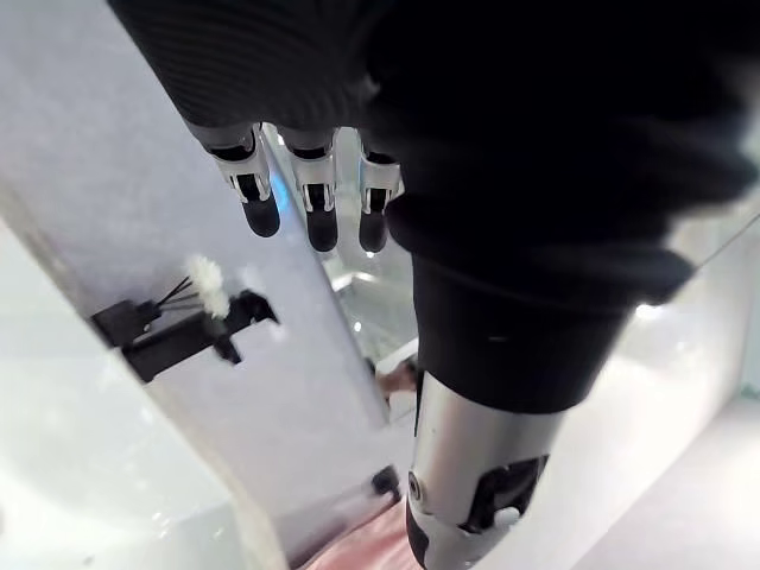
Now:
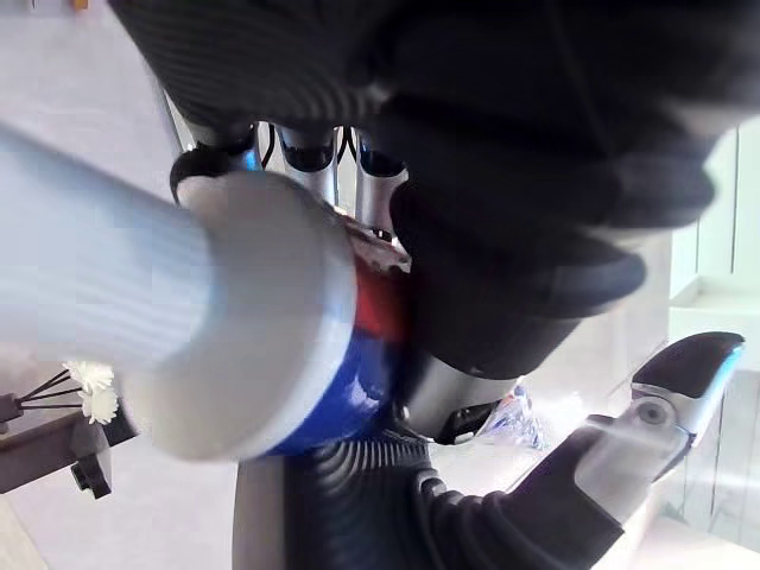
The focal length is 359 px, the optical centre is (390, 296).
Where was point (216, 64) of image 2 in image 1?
on the gripper
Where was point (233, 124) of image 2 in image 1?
on the gripper
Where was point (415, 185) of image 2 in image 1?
on the gripper
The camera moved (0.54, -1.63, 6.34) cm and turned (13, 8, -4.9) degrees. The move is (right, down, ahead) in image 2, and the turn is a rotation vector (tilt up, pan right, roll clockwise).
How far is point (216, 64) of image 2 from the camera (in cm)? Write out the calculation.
Same point in image 1: it moves with the camera, so can't triangulate
Estimated depth ~ 6.1 cm
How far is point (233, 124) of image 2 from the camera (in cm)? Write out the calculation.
Same point in image 1: it moves with the camera, so can't triangulate
Estimated depth ~ 8.3 cm
